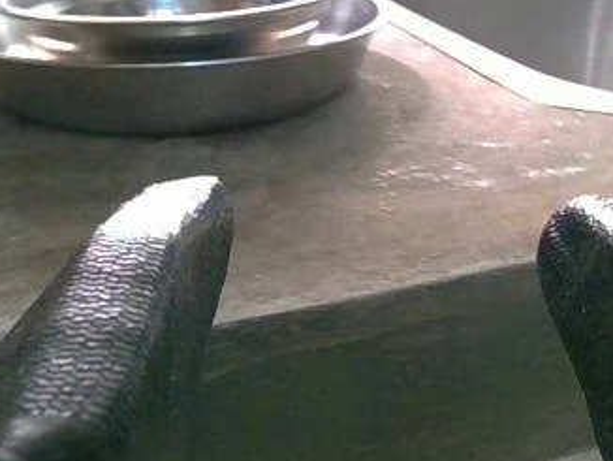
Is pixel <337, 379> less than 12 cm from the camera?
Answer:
No
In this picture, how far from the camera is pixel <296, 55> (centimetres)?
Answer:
27.3 cm
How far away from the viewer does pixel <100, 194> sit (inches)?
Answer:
9.6 in
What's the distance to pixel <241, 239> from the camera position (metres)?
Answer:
0.215 m
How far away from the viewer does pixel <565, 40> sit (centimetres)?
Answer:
76.3 cm
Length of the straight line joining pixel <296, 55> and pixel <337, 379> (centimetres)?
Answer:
12.6 cm
